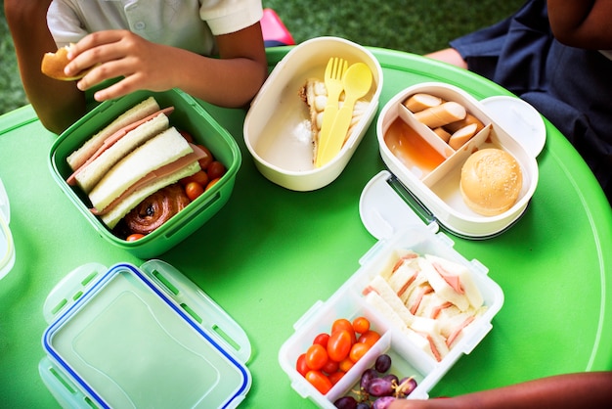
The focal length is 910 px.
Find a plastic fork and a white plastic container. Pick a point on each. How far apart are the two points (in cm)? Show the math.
Plastic fork: pixel (332, 100), depth ≈ 93.3 cm
White plastic container: pixel (359, 306), depth ≈ 86.5 cm
Difference in the image plane ≈ 20.5 cm
Depth difference = 93.3 − 86.5 = 6.8 cm
Straight-line distance = √(difference in the image plane² + depth difference²) = √(20.5² + 6.8²) = 21.6 cm
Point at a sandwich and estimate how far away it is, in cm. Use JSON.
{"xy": [133, 162], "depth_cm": 87.2}
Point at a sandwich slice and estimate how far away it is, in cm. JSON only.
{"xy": [144, 174], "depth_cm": 86.6}
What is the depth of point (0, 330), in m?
0.885
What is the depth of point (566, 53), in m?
1.046
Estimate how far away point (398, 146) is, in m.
0.934
